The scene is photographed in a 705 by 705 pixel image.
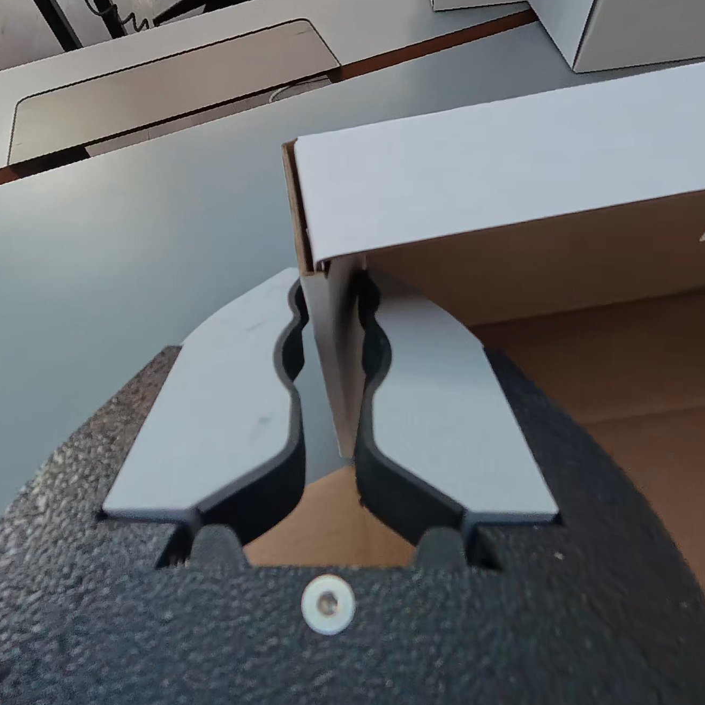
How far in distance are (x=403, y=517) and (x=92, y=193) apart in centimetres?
29.0

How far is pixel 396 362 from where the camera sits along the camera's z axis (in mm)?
90

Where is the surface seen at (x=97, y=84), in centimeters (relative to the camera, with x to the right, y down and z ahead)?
(-21.2, -22.3, 32.7)

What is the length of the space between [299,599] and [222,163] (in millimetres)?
275

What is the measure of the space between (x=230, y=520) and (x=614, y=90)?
13.6cm

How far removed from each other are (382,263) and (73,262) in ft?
0.63

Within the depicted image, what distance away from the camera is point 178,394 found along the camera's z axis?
8.1 cm

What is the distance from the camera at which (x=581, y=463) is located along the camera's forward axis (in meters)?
0.07

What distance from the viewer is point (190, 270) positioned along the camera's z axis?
22.8 cm

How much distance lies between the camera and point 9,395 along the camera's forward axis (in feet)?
0.66

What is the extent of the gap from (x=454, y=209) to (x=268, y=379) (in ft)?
0.17

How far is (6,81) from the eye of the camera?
0.34 meters

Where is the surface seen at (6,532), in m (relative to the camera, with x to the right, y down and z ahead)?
(-0.048, 0.024, 0.060)

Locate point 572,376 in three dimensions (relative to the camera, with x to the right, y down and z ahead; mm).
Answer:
(90, 9, 184)

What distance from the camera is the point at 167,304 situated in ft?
0.71

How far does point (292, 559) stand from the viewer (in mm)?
161

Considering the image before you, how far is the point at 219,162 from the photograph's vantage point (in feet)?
0.88
